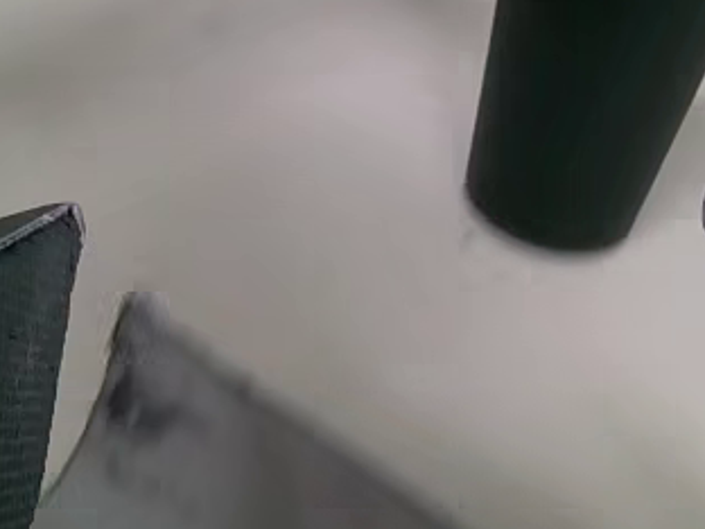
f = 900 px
> Estimate the camera's range to point <195, 46>. Tell me briefly.
0.379 meters, roughly.
> Estimate the camera's range to point <532, 290>. Tell me briefly.
0.283 meters, roughly.
> Estimate the camera's range to point <486, 175>. Tell me briefly.
0.287 meters, roughly.
> Estimate the camera's range to point <595, 270>. Tell me briefly.
0.294 meters, roughly.
> Estimate the camera's range to point <597, 59>. Tell me briefly.
0.246 meters, roughly.
